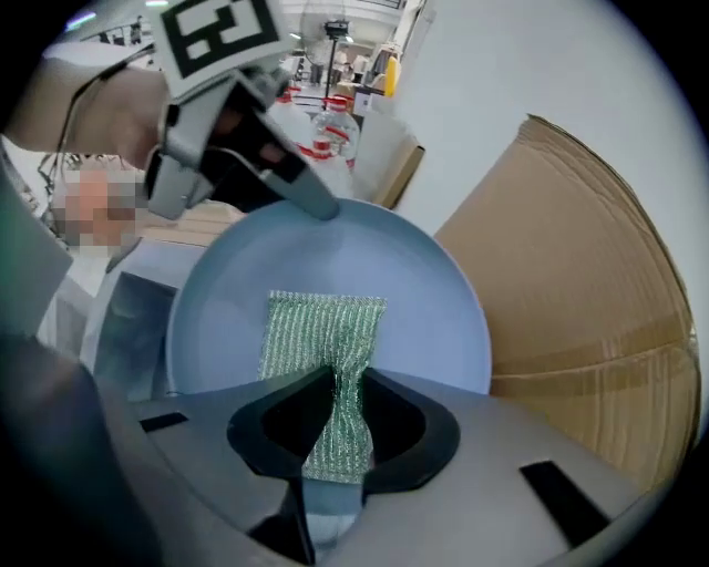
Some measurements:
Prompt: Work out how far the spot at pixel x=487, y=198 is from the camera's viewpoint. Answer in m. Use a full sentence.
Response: The spot at pixel x=487, y=198 has a depth from the camera of 0.204 m.

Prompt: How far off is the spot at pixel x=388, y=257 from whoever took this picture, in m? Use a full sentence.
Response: The z-distance from the camera to the spot at pixel x=388, y=257 is 0.160 m.

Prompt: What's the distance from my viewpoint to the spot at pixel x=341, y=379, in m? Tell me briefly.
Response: The spot at pixel x=341, y=379 sits 0.102 m from the camera.

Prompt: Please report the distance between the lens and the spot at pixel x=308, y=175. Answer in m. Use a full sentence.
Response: The picture puts the spot at pixel x=308, y=175 at a depth of 0.102 m.

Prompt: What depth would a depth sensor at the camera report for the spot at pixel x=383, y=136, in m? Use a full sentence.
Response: Along the camera's viewing axis, the spot at pixel x=383, y=136 is 0.569 m out.

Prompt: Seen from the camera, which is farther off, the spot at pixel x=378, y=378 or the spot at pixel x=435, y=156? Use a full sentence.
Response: Comparing the spot at pixel x=378, y=378 with the spot at pixel x=435, y=156, the object at greater depth is the spot at pixel x=435, y=156.

